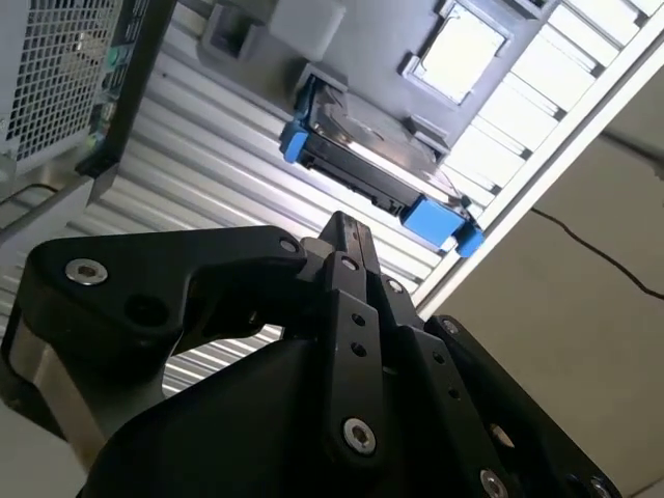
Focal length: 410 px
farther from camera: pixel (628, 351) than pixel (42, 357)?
yes
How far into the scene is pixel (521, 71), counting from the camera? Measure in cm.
32.3
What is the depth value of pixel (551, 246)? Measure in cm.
132.8
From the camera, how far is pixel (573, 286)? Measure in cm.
141.9
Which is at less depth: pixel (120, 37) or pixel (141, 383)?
pixel (141, 383)
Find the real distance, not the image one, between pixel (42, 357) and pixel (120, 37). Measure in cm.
27.3
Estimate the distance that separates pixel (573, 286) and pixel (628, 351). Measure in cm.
46.3
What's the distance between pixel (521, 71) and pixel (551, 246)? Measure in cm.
116.1
